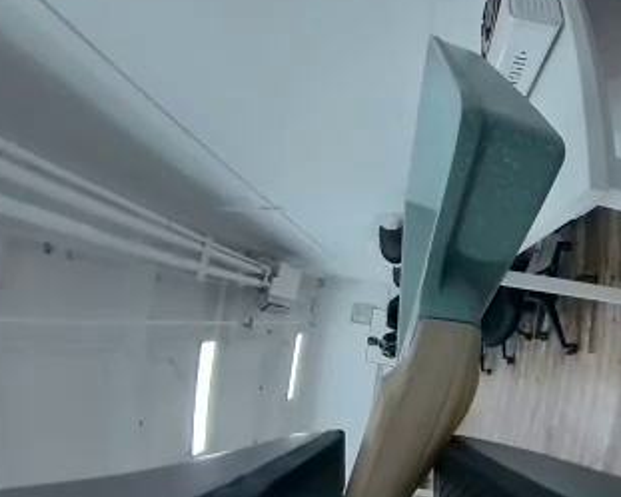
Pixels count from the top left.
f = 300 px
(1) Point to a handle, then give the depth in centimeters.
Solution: (x=404, y=398), 9 cm
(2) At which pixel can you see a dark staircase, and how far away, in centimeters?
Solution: Dark staircase not visible
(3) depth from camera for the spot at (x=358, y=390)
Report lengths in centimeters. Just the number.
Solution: 480
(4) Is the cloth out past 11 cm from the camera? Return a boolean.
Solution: Cloth not visible
